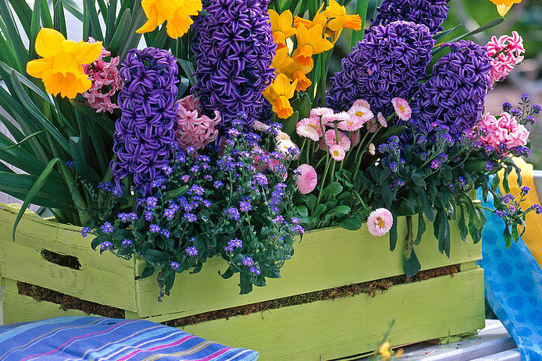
Operator: Width across the purple hyacinth located at (145, 118), please. In cm, please. A rough figure will do. Say it as you would aloud.
Robot: five centimetres
Operator: Report the point-to-point distance between the purple hyacinth located at (145, 118) and the green wooden crate located at (274, 301). In cm, please. A rough figure will do. Say it as you would aloud.
Robot: twenty-seven centimetres
